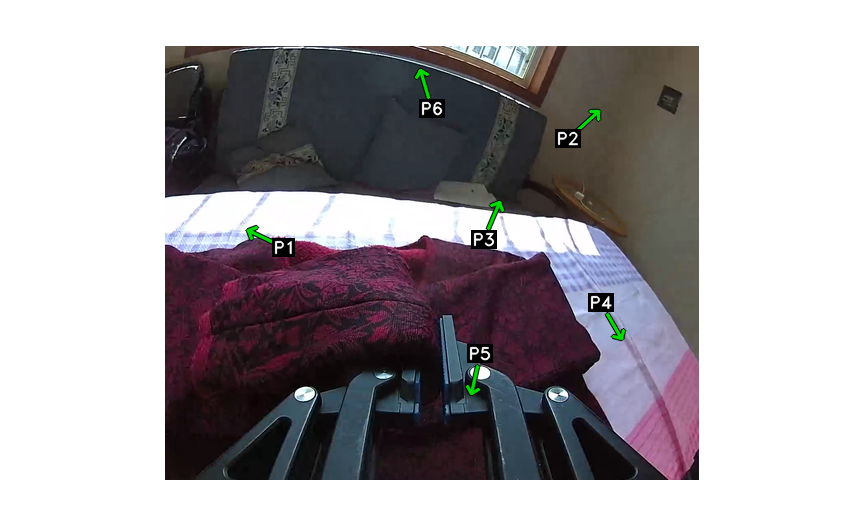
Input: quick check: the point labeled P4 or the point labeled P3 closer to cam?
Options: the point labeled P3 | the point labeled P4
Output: the point labeled P4
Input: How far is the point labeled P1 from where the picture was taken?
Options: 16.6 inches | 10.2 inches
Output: 10.2 inches
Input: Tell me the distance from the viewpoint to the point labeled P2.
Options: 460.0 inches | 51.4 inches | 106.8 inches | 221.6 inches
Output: 51.4 inches
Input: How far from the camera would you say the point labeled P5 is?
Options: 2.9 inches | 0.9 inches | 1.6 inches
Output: 2.9 inches
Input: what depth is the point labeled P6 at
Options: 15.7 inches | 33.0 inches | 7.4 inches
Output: 33.0 inches
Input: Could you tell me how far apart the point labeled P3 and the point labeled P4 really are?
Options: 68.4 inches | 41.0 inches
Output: 41.0 inches
